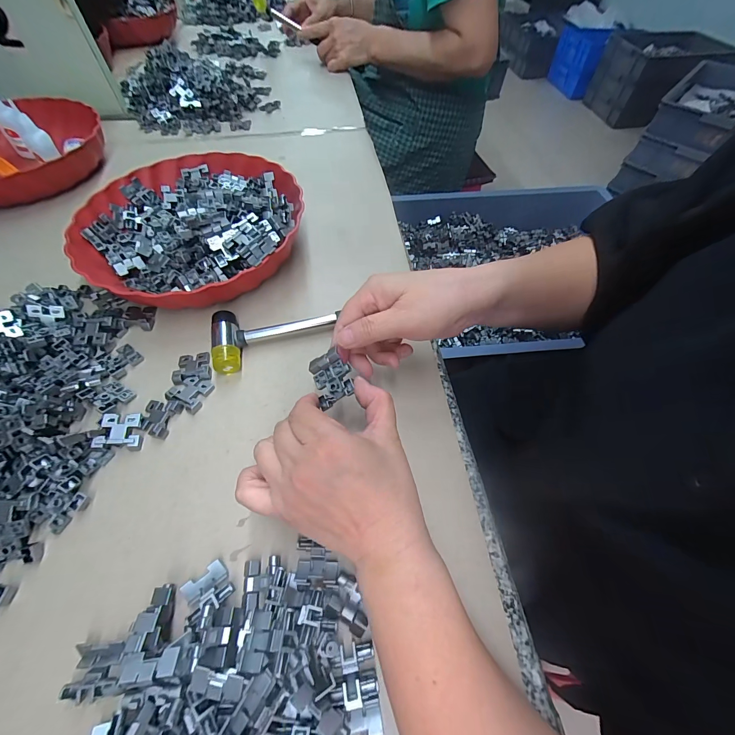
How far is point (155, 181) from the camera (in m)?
0.350
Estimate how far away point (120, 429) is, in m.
0.266
